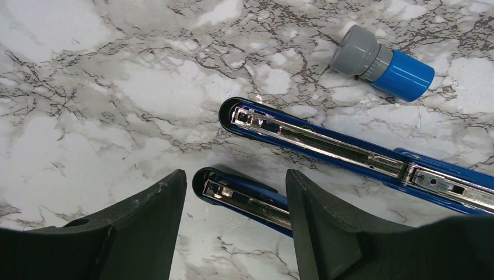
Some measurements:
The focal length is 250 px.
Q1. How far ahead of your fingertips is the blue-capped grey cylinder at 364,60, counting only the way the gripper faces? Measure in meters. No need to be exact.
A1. 0.07 meters

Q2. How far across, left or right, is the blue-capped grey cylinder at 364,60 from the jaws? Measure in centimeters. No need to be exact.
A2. Right: 9 centimeters

